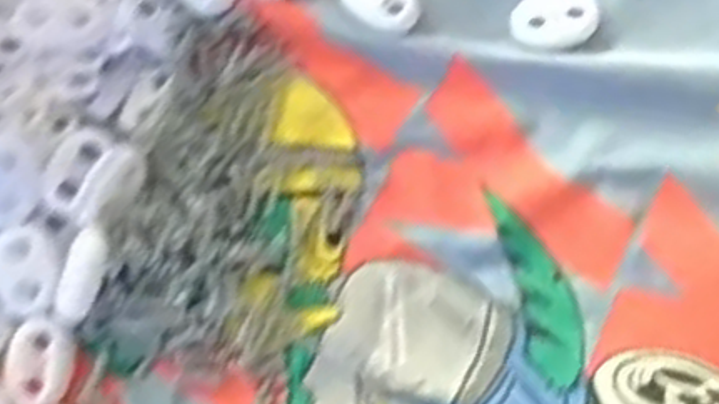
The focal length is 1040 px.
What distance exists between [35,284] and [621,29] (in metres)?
0.157

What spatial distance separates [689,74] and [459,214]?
0.067 m

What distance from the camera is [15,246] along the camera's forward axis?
0.267 m

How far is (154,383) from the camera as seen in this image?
10.52 inches

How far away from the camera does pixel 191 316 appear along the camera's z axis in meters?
0.263

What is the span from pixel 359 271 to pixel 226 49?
68 millimetres

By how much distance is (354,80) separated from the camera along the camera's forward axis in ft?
0.884

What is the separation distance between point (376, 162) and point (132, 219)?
0.061 metres

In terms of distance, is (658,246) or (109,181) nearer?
(658,246)

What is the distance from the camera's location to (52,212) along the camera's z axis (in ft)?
0.897

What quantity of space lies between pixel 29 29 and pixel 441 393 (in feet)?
0.451

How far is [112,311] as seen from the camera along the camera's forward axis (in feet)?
0.875

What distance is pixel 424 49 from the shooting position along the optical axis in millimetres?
264

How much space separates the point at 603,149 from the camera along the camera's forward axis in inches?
9.92

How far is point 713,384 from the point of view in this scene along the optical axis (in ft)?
0.790

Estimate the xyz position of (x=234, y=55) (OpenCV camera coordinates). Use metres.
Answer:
(-0.032, -0.038, 0.276)

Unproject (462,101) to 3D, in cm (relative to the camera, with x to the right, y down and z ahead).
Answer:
(2.6, -2.5, 26.1)

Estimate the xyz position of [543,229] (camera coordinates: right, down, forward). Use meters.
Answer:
(0.045, 0.007, 0.254)

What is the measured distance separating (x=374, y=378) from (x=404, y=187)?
0.153 feet
